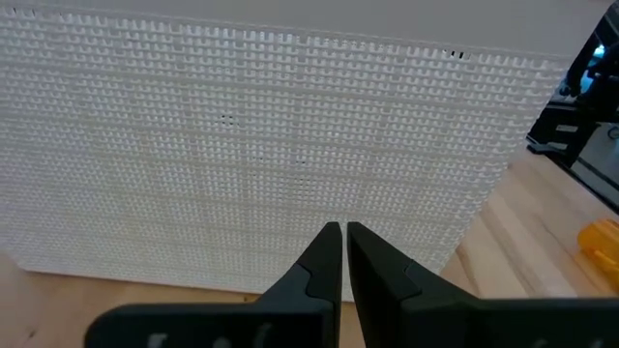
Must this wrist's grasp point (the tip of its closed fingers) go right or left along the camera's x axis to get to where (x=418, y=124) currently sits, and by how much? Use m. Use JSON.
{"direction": "right", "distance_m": 0.044}

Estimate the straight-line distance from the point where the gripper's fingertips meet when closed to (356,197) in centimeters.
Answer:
8.2

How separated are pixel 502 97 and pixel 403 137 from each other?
49 millimetres

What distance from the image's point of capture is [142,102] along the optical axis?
0.16 metres

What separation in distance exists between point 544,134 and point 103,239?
0.87 meters

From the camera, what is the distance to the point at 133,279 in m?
0.25

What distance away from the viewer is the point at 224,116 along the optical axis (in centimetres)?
16.0

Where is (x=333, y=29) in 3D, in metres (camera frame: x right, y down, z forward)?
(0.009, -0.064, 0.134)

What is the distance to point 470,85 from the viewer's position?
14.7 cm

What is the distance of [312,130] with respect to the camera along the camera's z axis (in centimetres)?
16.3

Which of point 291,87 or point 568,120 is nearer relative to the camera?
point 291,87

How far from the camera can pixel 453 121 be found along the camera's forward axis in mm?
158

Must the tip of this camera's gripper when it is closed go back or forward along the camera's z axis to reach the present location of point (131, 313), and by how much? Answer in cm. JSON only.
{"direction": "back", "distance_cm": 7.4}

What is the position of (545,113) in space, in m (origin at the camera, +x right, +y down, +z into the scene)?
(0.534, -0.147, 0.708)

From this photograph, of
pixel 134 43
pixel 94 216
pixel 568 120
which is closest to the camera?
pixel 134 43

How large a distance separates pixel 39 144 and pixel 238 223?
11.9 cm

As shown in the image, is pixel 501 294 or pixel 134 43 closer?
pixel 134 43

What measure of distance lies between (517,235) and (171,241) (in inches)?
13.89

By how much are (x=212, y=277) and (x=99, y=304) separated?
87 millimetres

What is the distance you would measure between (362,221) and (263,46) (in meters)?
0.12

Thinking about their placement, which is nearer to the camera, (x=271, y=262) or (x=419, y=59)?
(x=419, y=59)

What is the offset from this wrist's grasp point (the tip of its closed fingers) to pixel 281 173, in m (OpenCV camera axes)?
(-0.027, -0.021, 0.070)

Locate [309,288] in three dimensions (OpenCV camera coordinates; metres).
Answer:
(-0.001, 0.022, 0.062)

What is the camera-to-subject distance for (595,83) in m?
0.69

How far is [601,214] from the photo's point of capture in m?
0.39

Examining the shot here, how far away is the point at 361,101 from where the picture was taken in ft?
0.50

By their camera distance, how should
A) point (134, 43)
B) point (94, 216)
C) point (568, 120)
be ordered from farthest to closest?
point (568, 120) → point (94, 216) → point (134, 43)
